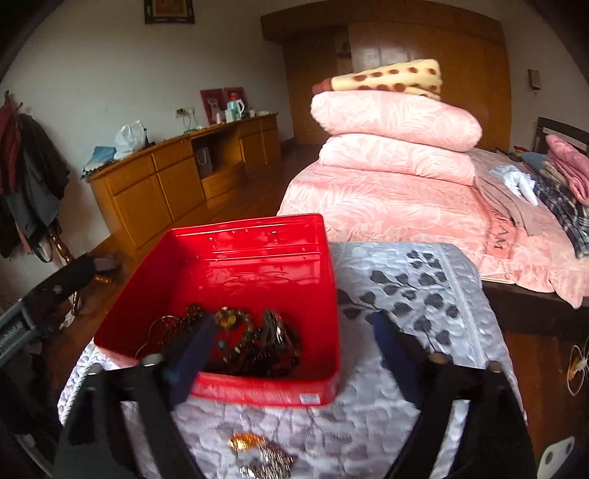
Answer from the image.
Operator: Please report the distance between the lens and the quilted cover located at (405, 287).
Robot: 0.265 m.
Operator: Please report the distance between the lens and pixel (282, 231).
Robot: 0.324 m.
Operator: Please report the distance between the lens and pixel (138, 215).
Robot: 1.261 m.
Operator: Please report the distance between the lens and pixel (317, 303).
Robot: 0.266 m.
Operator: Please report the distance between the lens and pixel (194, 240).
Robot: 0.338 m.
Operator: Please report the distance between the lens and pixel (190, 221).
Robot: 1.639 m.
